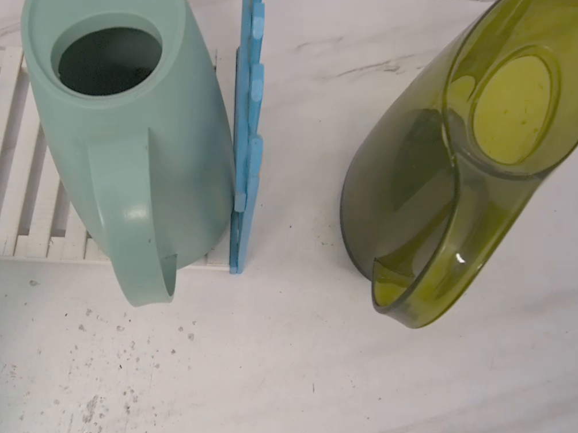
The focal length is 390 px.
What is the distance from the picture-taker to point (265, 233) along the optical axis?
0.351 meters

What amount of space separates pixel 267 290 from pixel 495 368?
0.605 ft

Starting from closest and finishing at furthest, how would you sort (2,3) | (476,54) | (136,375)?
(476,54)
(136,375)
(2,3)

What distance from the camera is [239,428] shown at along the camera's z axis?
0.944ft

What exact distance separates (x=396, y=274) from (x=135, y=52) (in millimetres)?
208

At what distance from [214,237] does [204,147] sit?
0.309 feet

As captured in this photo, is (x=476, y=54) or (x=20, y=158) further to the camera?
(x=20, y=158)

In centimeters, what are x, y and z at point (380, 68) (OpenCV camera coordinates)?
(8.4, -13.7, 43.4)

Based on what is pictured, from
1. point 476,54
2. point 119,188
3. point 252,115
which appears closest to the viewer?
point 119,188

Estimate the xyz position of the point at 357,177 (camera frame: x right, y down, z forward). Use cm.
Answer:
(5.1, -2.8, 34.1)

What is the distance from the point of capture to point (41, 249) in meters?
0.301

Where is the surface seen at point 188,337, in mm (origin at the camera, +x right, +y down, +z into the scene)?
(-84, 94, 306)

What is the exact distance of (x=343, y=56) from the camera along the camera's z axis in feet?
1.423

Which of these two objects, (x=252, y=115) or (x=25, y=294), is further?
(x=25, y=294)

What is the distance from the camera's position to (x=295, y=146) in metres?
0.388

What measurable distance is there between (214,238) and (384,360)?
164 mm

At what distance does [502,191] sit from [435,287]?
0.186 feet

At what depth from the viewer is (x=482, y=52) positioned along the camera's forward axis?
0.259 meters

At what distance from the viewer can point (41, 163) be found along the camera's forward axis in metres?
0.336

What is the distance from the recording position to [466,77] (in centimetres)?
25.8

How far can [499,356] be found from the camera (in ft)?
1.130

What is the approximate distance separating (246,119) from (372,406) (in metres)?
0.229

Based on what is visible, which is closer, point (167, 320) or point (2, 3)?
point (167, 320)
